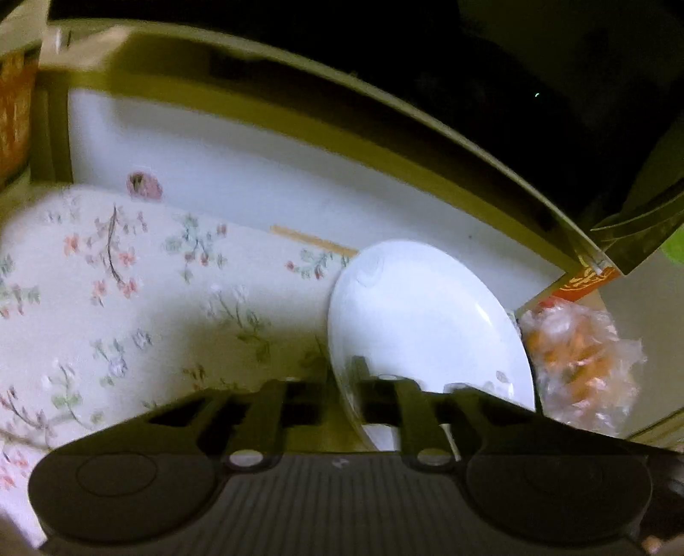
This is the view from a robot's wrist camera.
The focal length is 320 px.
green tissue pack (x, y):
not in frame
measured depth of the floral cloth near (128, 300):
138 mm
